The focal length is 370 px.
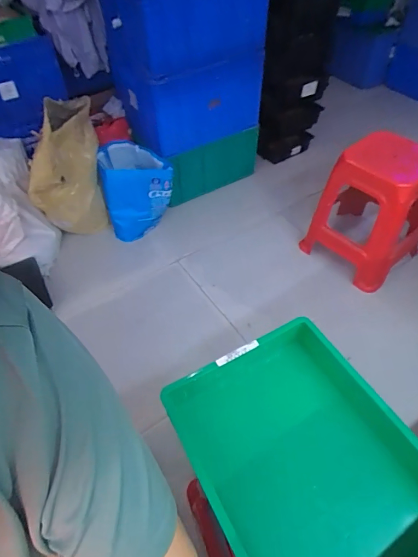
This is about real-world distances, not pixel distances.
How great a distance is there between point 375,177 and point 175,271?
836 mm

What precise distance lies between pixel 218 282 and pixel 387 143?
79.8cm

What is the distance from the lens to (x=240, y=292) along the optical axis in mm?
1514

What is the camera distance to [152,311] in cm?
147.4

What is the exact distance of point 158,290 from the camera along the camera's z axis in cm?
153.2

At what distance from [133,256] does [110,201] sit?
25.3 centimetres

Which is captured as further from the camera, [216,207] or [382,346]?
[216,207]

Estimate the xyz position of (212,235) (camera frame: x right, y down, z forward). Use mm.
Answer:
(16, -197, 1705)

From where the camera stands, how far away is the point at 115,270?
5.165ft

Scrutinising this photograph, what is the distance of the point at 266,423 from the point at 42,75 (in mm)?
1420

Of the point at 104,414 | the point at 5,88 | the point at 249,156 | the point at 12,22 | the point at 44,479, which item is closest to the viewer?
the point at 44,479

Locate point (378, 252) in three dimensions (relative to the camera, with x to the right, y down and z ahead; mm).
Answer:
(645, -99, 1418)

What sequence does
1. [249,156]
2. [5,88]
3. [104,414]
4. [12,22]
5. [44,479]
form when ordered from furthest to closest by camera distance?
[249,156], [5,88], [12,22], [104,414], [44,479]

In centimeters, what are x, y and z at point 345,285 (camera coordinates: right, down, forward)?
(55.1, 2.8, 150.2)

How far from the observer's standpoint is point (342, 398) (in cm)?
75.9

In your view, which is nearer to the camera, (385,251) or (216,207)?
(385,251)

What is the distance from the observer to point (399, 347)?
134.9 centimetres

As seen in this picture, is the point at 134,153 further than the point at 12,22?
Yes

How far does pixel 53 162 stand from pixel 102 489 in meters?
1.282

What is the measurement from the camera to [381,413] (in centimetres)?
72.7

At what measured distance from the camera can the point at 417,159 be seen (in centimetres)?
126.3

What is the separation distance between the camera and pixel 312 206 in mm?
1866

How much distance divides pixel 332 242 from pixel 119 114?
1118 mm
